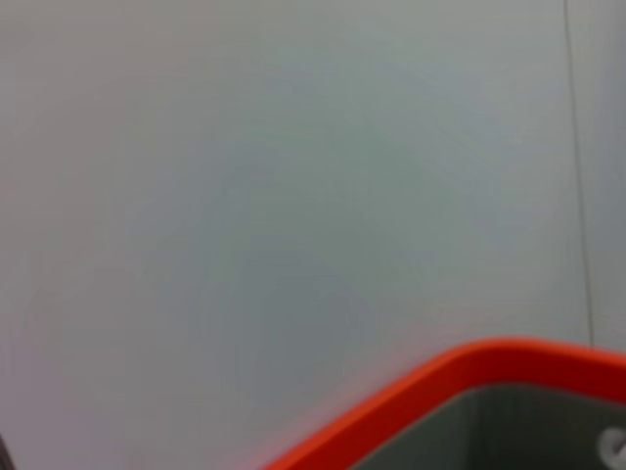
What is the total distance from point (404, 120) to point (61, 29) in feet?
0.58

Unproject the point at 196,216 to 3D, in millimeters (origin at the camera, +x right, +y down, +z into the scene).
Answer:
(-47, -9, 250)

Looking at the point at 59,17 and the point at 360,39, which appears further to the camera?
the point at 360,39

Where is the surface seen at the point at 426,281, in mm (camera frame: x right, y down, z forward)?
(70, 25, 346)

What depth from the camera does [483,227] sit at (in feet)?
1.23

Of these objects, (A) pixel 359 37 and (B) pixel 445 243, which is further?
(B) pixel 445 243

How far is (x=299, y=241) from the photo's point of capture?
0.937ft

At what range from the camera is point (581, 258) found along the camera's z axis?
45.1 centimetres

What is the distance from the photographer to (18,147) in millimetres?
209

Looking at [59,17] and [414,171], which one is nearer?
[59,17]

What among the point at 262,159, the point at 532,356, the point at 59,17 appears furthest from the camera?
the point at 532,356

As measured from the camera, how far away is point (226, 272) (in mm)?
262

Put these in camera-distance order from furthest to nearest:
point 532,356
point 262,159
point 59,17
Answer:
point 532,356 → point 262,159 → point 59,17

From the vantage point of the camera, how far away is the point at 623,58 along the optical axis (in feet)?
1.51

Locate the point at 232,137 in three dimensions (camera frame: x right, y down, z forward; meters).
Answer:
(-0.032, -0.044, 0.257)

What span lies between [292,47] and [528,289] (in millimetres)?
244

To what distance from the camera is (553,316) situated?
43.3 centimetres

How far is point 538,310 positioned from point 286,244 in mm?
227

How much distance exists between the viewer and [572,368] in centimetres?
31.3

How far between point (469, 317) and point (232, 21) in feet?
0.75

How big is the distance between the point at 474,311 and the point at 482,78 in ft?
0.47

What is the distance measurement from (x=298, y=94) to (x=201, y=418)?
0.499 feet

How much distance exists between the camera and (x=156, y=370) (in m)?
0.25
